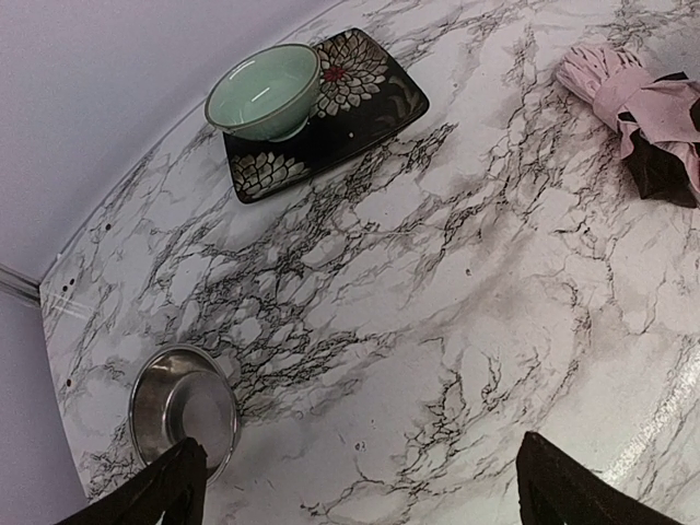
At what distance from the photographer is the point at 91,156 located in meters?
0.43

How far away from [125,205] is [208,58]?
9.50 inches

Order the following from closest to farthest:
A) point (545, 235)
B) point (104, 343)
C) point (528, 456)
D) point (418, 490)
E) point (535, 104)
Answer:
point (528, 456)
point (418, 490)
point (545, 235)
point (535, 104)
point (104, 343)

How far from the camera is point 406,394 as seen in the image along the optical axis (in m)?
0.24

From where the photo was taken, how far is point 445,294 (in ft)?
0.84

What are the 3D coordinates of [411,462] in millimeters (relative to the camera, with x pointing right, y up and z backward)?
(36, -127, -220)

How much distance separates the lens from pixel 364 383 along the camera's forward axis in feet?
0.82

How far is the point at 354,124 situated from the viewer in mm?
333

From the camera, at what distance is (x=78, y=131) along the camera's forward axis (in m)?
0.39

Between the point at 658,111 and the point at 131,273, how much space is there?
0.53 meters

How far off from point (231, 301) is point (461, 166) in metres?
0.23

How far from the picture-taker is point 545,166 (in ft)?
0.88

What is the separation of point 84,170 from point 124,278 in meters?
0.22

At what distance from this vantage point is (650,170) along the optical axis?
21.6cm

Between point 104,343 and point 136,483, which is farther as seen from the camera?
point 104,343

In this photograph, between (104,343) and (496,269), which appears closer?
(496,269)

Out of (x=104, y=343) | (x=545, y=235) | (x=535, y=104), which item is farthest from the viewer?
(x=104, y=343)

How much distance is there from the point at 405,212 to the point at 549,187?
12.0cm

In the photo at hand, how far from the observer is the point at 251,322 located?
0.972ft

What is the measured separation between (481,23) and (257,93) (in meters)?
0.28

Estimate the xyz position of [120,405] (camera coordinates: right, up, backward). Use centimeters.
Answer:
(-24.2, -13.9, -30.8)

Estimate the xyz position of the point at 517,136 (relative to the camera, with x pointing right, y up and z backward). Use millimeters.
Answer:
(141, 117, -288)

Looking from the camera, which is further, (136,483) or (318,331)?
(318,331)
